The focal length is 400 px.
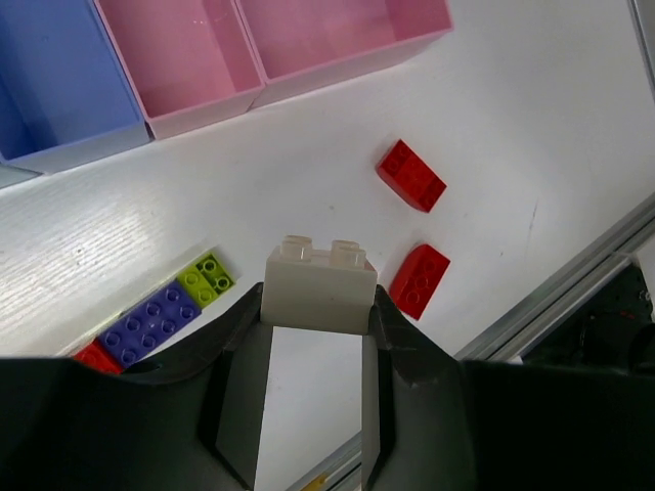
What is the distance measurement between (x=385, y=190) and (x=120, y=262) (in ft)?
0.73

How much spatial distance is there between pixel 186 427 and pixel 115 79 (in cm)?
28.9

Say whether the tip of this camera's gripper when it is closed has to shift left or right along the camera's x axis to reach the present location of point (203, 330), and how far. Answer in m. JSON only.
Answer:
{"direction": "left", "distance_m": 0.024}

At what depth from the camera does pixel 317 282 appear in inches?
4.78

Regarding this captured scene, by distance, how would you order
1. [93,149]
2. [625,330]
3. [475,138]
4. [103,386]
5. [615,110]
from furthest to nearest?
1. [615,110]
2. [625,330]
3. [475,138]
4. [93,149]
5. [103,386]

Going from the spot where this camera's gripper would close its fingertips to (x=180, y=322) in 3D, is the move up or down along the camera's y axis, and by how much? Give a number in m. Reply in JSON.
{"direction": "down", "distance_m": 0.035}

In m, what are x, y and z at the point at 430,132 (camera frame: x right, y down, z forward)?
(0.095, -0.108, 0.371)

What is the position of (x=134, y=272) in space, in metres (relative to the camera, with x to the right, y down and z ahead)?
(-0.143, 0.017, 0.296)

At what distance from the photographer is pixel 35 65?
0.26m

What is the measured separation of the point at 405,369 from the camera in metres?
0.07

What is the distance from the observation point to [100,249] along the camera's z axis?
287 millimetres

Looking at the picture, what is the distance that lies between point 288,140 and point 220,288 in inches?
5.11

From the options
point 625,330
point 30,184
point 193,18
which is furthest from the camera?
point 625,330

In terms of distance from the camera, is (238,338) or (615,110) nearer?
(238,338)

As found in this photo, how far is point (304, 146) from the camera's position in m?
0.33

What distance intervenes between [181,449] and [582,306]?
49.9 centimetres

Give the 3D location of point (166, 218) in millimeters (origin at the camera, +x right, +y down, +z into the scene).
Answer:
(-121, -23, 300)

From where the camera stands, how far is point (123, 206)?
0.949 feet

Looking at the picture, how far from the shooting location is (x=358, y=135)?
347 millimetres

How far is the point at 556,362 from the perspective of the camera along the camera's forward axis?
0.45 meters

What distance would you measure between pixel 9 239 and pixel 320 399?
267 mm

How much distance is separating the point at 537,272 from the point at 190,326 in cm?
35.9

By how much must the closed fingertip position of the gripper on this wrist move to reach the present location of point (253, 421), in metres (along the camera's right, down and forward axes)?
(-0.015, 0.032, -0.037)

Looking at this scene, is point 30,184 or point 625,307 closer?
point 30,184

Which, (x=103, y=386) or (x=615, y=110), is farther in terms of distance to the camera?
(x=615, y=110)

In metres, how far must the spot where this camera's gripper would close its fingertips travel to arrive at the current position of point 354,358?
0.23

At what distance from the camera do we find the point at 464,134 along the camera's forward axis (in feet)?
1.26
